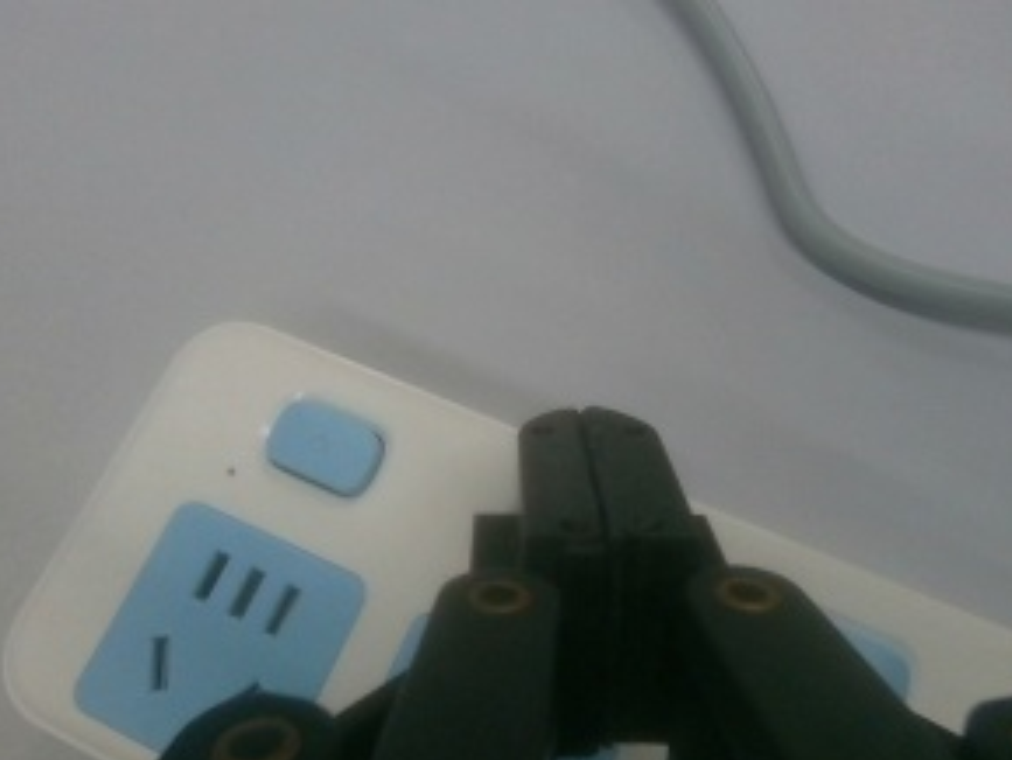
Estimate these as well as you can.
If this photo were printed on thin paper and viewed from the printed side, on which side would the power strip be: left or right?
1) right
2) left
2
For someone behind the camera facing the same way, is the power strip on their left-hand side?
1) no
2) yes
2
